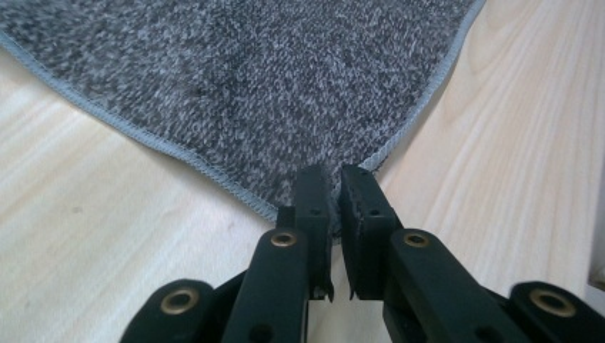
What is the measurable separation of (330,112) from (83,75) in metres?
0.099

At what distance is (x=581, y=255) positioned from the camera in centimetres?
12.5

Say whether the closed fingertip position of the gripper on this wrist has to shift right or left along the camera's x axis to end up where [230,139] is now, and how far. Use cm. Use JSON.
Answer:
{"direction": "left", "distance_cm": 3.5}

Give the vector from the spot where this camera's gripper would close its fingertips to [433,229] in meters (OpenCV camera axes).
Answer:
(0.042, 0.015, 0.009)

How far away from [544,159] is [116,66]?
0.194 m

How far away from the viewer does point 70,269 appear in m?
0.103

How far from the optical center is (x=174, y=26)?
0.140 metres

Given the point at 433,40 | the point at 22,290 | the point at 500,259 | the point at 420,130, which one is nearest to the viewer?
the point at 22,290

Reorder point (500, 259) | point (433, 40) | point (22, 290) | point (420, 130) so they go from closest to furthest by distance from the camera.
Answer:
point (22, 290) → point (500, 259) → point (420, 130) → point (433, 40)

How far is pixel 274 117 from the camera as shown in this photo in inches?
4.66

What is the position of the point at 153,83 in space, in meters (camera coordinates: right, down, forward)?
(-0.059, -0.035, 0.122)

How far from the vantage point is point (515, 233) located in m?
0.126

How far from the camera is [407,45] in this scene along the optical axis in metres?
0.162

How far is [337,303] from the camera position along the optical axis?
10.7cm

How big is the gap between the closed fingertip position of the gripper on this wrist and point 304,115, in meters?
0.032

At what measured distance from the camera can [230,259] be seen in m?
0.110

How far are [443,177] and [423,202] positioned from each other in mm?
16

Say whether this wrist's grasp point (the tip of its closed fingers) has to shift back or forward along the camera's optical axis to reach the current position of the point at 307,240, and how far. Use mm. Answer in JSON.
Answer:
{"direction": "back", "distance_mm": 44}

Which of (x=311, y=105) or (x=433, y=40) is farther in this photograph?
(x=433, y=40)

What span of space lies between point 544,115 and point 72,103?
8.67 inches

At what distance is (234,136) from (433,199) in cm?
8.4

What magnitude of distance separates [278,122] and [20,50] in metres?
0.110

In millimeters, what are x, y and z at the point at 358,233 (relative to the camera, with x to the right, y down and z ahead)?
(14, 15, 76)

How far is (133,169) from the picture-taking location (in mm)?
122

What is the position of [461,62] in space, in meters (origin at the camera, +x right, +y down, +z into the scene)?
(0.087, -0.060, 0.169)

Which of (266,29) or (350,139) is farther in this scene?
(266,29)
